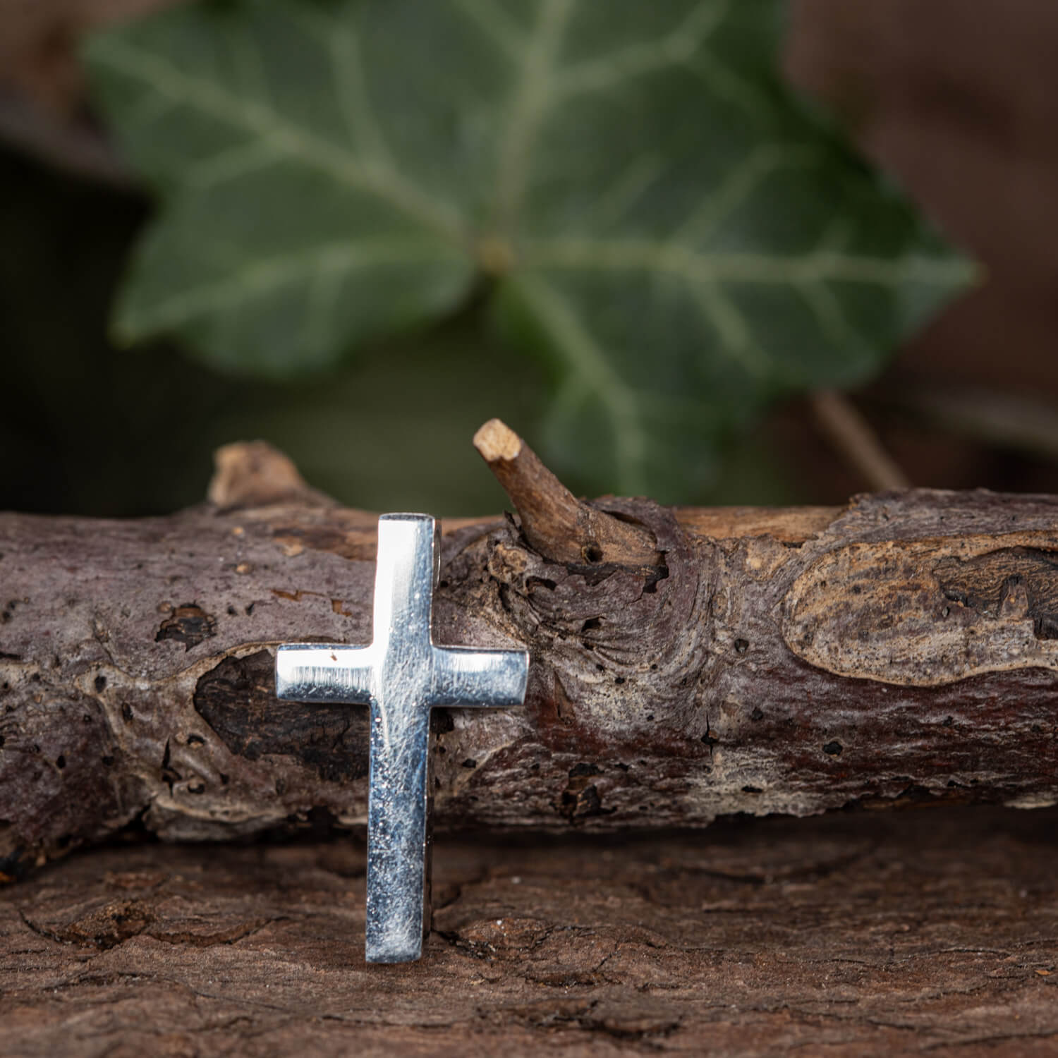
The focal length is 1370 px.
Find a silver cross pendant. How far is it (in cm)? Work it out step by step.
Location: (402, 721)
Opposite edges: (393, 962), (405, 514)
Size in the image = √((405 - 393)² + (962 - 514)²) = 448 px
Physical size ≈ 2.6 cm
Depth = focal length × physical size / size in the image = 1370 × 2.6 / 448 = 8.0 cm
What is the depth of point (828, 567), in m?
0.079
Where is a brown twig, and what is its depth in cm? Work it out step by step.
Location: (558, 508)
Opposite edges: (474, 438), (654, 565)
Size in the image = √((654 - 474)² + (565 - 438)²) = 220 px
Physical size ≈ 1.2 cm
Depth = focal length × physical size / size in the image = 1370 × 1.2 / 220 = 7.5 cm
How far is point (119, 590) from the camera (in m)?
0.083
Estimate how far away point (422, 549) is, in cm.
8.0
